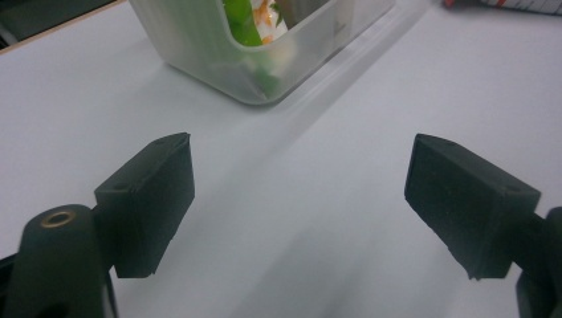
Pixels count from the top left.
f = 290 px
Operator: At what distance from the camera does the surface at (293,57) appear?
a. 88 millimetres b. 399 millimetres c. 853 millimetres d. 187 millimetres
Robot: d
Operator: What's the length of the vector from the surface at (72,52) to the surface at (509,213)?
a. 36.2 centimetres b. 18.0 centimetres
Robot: a
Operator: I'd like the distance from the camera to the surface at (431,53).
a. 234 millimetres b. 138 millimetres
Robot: a
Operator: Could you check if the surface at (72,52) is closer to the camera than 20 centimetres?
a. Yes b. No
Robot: b
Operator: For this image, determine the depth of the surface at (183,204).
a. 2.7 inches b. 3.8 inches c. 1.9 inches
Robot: b
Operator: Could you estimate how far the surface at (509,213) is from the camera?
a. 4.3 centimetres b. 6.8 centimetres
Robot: b
